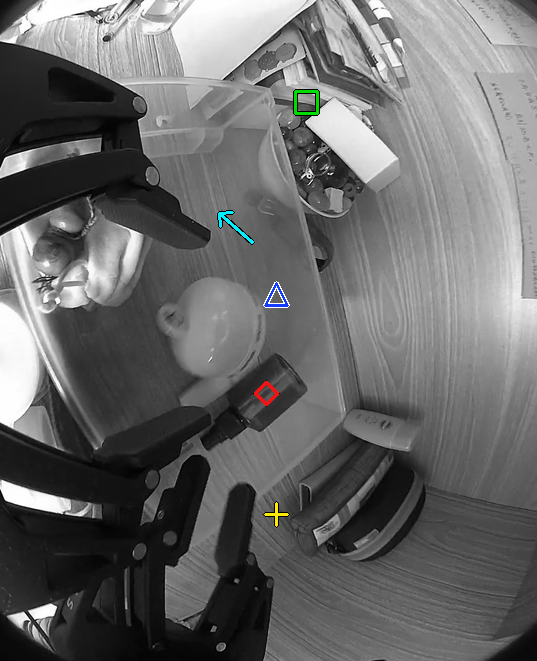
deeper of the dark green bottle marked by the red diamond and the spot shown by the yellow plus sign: The spot shown by the yellow plus sign.
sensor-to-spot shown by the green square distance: 6 inches.
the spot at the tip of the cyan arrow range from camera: 8 inches.
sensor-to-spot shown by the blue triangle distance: 8 inches.
